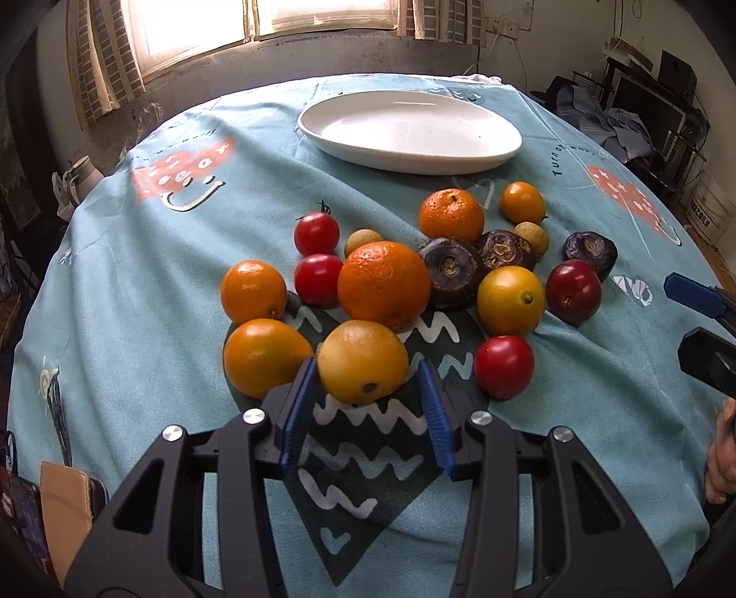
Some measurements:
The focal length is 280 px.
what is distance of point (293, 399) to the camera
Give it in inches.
3.4 inches.
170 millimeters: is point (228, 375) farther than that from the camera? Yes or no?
no
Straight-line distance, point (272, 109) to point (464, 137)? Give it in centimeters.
Estimated: 29.6 centimeters.
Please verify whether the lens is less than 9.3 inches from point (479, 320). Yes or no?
yes
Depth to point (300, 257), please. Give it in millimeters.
183 millimeters.
